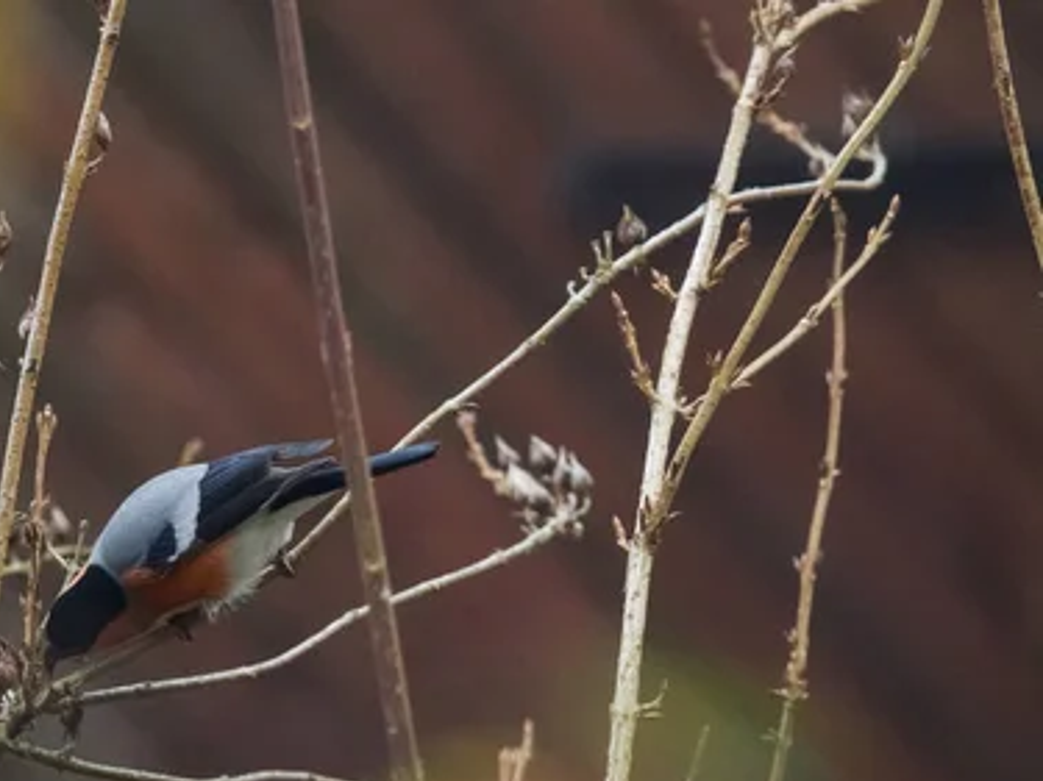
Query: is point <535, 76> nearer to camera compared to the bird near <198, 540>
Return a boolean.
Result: False
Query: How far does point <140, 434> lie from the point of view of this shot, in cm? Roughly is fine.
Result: It's 116 cm away.
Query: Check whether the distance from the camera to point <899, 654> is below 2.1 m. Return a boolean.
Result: True
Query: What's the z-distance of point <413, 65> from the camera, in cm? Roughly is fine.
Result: The camera is 116 cm from point <413, 65>.
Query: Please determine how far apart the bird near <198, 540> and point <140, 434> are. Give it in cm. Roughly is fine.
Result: Roughly 22 cm in a straight line.
